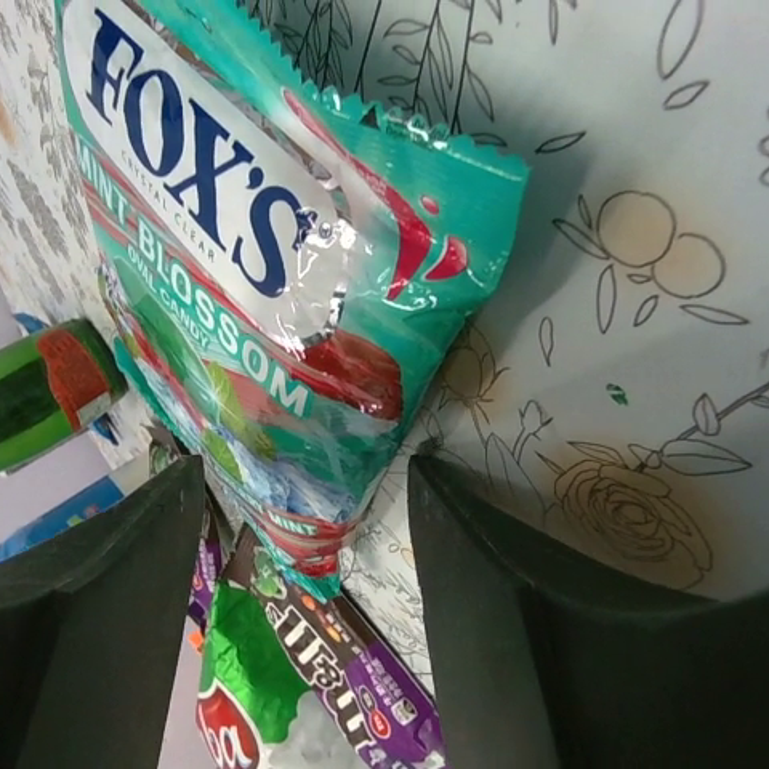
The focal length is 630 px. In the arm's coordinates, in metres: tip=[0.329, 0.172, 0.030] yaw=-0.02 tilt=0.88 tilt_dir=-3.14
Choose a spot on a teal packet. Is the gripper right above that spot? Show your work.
Teal packet: pixel (301, 239)
Spot straight below the gripper: (305, 472)
Offset right in the picture ≈ -0.003 m
Offset up in the picture ≈ 0.063 m
Picture right, in the arm's axes = (cos(yaw), sin(yaw)) = (cos(-0.02), sin(-0.02)) = (1.000, -0.020)
Picture up, in the arm's axes = (-sin(yaw), cos(yaw)) = (0.020, 1.000)
Move = offset right * picture right + offset up * picture up = -0.003 * (1.000, -0.020) + 0.063 * (0.020, 1.000) = (-0.002, 0.063) m
Goal = tip + move = (0.329, 0.172) + (-0.002, 0.063) = (0.327, 0.235) m
Length of the move = sqrt((-0.002)^2 + 0.063^2) = 0.063 m
Lined up (within 0.02 m)? 0.063 >= 0.02, so no
